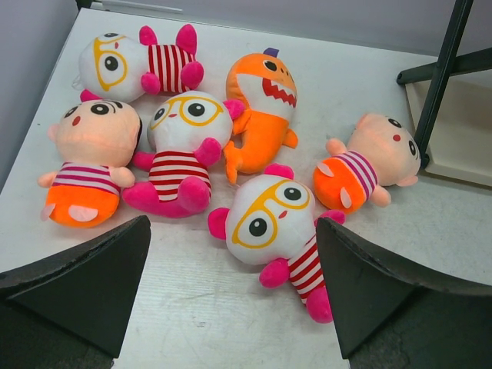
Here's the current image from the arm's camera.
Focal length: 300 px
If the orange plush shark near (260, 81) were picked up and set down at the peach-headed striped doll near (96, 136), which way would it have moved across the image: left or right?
left
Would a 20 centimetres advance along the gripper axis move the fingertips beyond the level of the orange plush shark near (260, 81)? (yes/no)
no
